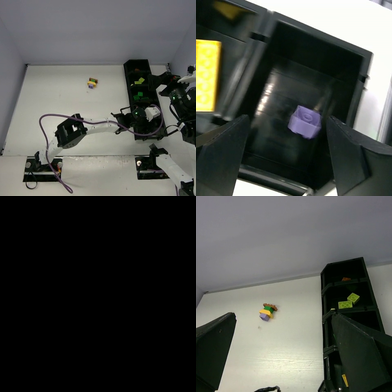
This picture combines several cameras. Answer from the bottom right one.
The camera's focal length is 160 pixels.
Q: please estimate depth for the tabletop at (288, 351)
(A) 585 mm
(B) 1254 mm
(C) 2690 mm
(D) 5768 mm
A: A
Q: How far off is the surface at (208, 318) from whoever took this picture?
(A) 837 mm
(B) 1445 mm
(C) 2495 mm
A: A
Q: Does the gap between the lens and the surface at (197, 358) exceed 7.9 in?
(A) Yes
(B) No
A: B
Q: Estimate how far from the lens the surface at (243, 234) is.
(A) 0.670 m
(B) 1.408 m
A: A
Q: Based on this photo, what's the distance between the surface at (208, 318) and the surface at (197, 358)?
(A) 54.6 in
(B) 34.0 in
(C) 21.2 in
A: B
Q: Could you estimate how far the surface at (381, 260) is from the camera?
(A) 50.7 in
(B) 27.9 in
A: B
